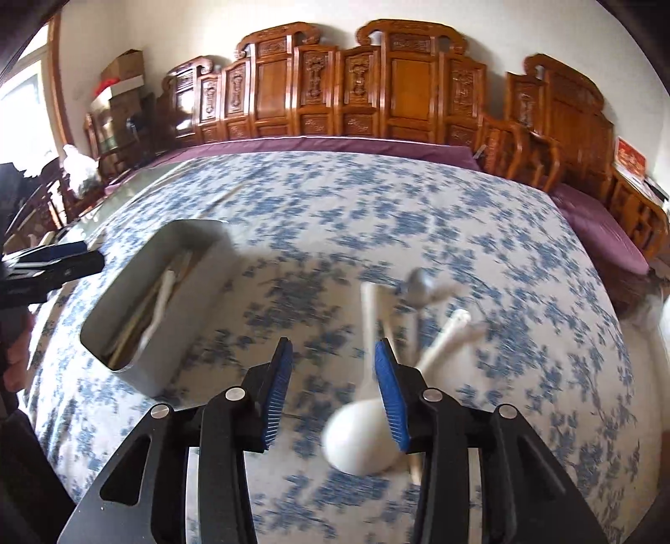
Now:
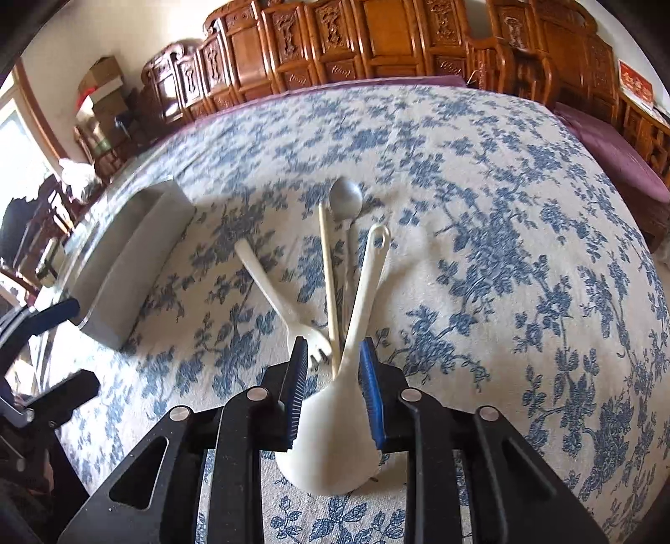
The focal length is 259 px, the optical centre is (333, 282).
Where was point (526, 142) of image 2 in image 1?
[535, 240]
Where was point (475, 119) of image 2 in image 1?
[494, 213]
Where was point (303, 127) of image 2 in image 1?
[344, 192]
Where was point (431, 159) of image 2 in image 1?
[465, 255]
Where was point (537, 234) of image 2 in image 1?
[541, 329]
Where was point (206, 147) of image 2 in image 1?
[236, 185]
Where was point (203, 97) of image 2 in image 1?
[218, 121]
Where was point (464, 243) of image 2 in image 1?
[492, 336]
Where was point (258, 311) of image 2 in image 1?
[336, 385]
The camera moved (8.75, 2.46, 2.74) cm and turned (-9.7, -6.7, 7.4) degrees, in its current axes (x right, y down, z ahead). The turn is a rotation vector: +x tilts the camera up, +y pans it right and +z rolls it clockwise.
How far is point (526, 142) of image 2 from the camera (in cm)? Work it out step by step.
In image 1: (535, 240)
Lens distortion: too large to triangulate
Depth ≈ 23.0 cm
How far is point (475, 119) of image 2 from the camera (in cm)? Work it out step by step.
In image 1: (494, 213)
Lens distortion: too large to triangulate
Depth ≈ 27.9 cm
